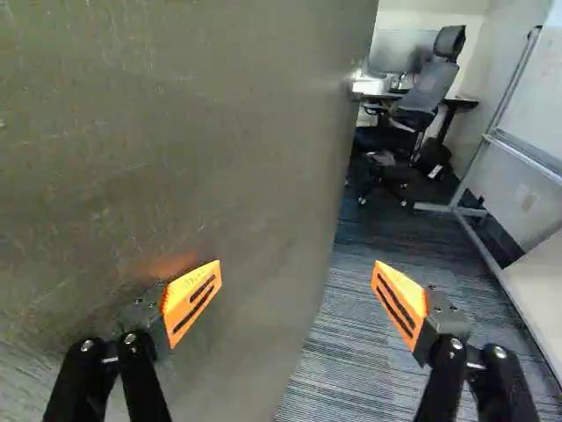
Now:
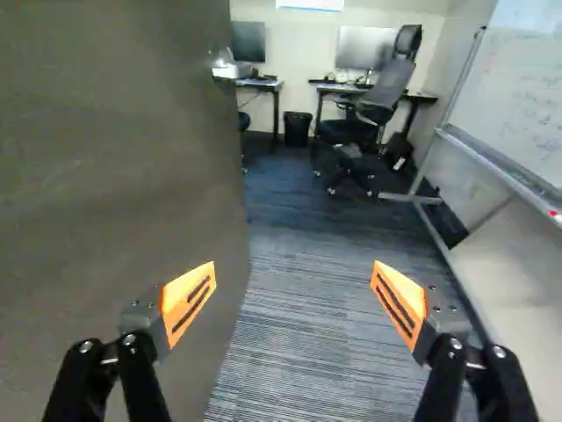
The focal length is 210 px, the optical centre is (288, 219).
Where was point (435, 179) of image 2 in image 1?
[480, 189]
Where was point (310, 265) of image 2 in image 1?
[343, 281]
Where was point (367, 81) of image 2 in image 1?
[399, 85]
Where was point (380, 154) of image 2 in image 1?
[412, 161]
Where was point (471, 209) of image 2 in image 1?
[524, 222]
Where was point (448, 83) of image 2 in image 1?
[492, 86]
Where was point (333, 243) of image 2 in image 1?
[367, 258]
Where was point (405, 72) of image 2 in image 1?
[447, 75]
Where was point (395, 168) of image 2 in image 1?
[430, 176]
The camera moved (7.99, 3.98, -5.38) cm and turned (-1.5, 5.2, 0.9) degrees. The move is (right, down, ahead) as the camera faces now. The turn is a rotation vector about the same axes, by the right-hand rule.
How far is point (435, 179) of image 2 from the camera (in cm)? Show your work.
Same point in image 1: (480, 189)
Lens distortion: small
With the camera's turn undone = (480, 189) rotated by (1.5, -5.2, -0.9) degrees = (448, 183)
Disparity in x = 448 - 435 = 13 px
Pixels from centre = 448 - 288 = 160 px
Depth = (focal length · move right - pixels from centre · move ahead) / disparity = (210 · 7.99 - 160 · (-5.38)) / 13 = (1677.9 - (-860.8)) / 13 = 2538.7 / 13 = 195.3 cm
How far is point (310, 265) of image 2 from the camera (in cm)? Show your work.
Same point in image 1: (343, 281)
Lens distortion: small
With the camera's turn undone = (343, 281) rotated by (1.5, -5.2, -0.9) degrees = (324, 273)
Disparity in x = 324 - 310 = 14 px
Pixels from centre = 324 - 288 = 36 px
Depth = (focal length · move right - pixels from centre · move ahead) / disparity = (210 · 7.99 - 36 · (-5.38)) / 14 = (1677.9 - (-193.68)) / 14 = 1871.58 / 14 = 133.7 cm
